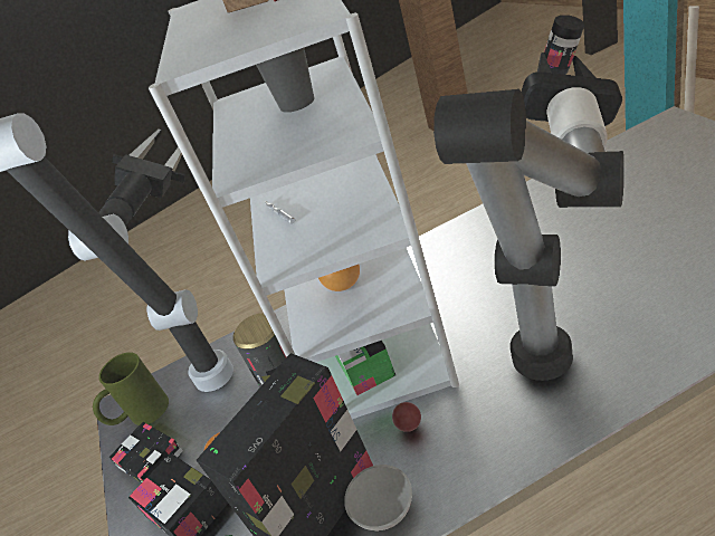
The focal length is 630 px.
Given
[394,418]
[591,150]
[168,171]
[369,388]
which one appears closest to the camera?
[591,150]

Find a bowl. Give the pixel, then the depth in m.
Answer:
(379, 497), 0.793 m

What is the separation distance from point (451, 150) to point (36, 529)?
83.09 inches

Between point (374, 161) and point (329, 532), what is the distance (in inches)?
19.67

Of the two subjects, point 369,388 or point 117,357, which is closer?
point 369,388

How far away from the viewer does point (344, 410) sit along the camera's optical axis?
752mm

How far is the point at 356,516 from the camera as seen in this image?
769 mm

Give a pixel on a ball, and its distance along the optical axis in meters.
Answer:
(406, 417), 0.837 meters

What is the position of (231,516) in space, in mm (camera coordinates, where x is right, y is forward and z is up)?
(-168, 837, -332)

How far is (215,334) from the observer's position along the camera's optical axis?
2.57 metres

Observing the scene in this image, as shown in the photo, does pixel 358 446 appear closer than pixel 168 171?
Yes

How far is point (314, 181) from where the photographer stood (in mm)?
903

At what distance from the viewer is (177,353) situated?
100.32 inches

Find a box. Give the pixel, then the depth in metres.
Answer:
(144,451), 0.928 metres

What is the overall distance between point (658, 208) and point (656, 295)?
21.5 centimetres

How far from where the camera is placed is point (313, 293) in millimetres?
920

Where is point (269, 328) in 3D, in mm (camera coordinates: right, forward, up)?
(-131, 937, -91)

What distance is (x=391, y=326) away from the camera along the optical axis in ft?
2.69

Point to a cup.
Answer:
(288,80)

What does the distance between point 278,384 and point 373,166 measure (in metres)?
0.35

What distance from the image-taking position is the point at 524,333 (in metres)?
0.84
